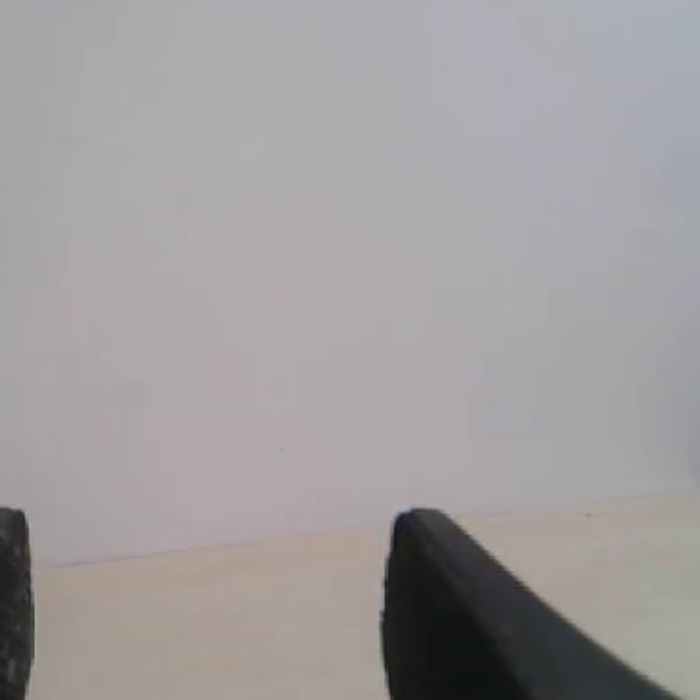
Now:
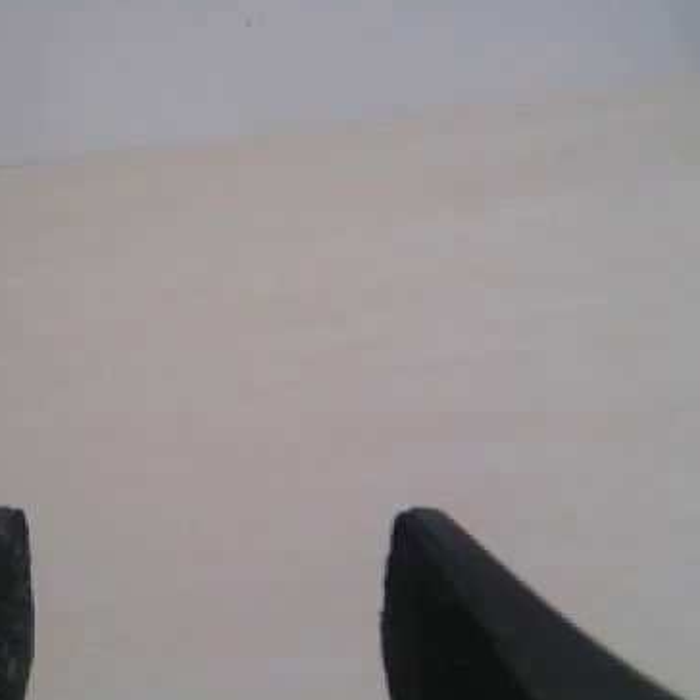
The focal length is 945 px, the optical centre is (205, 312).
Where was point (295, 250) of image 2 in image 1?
[349, 681]
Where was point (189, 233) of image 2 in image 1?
[254, 652]
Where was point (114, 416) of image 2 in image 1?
out of view
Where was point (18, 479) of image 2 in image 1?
out of view
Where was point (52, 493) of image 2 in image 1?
out of view
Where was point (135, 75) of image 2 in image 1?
[208, 486]
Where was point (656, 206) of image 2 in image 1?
[669, 651]
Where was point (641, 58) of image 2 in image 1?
[652, 477]
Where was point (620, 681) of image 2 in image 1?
on the gripper
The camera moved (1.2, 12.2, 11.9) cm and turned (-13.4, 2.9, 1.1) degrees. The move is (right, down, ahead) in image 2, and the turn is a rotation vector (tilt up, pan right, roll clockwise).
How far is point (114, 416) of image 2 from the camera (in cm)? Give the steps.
Match in image 1: out of view, so can't triangulate
Depth ≈ 42.9 cm
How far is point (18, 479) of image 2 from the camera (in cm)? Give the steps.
Match in image 1: out of view, so can't triangulate
Depth ≈ 40.0 cm
